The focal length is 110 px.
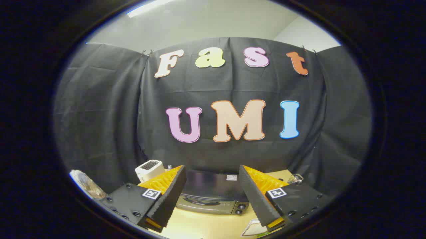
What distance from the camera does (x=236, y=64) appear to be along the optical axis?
27.57 inches

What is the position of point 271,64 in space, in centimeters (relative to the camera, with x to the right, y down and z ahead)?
(44.0, -53.3, 65.7)

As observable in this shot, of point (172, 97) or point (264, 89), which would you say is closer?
point (264, 89)

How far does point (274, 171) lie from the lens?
733mm

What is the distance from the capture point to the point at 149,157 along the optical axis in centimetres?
87.1

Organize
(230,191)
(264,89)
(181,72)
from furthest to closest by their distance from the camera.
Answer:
(181,72), (264,89), (230,191)

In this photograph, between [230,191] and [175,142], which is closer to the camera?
[230,191]

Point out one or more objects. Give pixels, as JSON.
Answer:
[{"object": "table", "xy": [203, 226]}]

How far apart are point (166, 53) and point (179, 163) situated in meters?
1.232

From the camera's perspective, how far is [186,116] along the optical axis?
79.1cm

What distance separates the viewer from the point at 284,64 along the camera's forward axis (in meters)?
0.635

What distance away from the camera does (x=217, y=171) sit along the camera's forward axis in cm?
78.6

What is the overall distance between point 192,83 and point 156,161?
73.4 centimetres

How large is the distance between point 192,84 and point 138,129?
2.267 feet

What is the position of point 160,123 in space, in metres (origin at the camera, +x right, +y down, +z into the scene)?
(-0.456, -0.006, 0.836)

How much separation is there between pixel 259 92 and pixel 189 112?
20.54 inches

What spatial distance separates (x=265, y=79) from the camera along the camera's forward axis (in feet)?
2.230

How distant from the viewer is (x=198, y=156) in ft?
2.623
